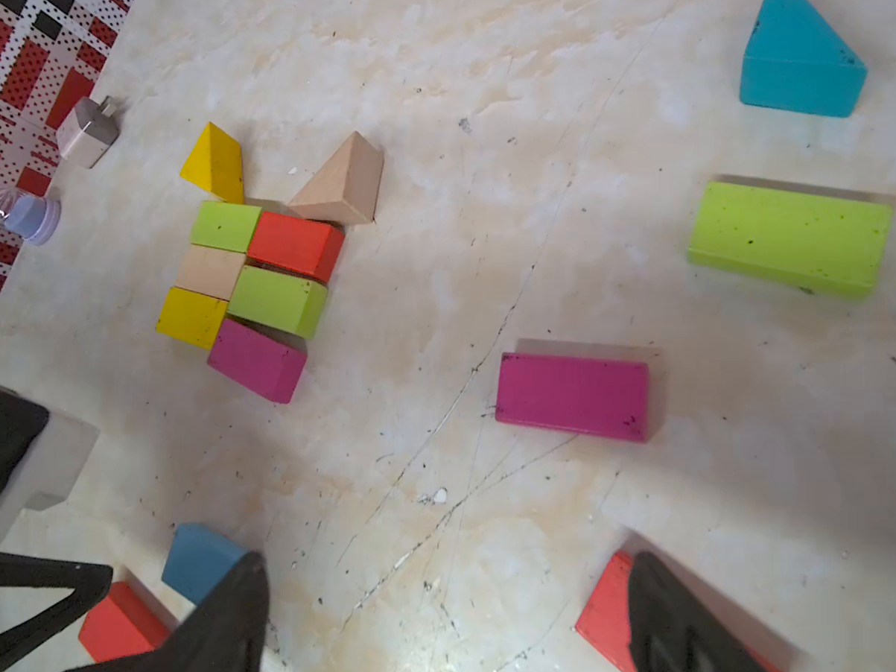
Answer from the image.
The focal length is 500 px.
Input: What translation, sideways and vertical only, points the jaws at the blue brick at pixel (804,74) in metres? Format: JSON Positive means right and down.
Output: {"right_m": 0.138, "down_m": -0.075}
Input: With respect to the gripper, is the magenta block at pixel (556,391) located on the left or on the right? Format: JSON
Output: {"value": "right"}
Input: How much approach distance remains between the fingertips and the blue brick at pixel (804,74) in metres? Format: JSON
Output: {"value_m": 0.146}
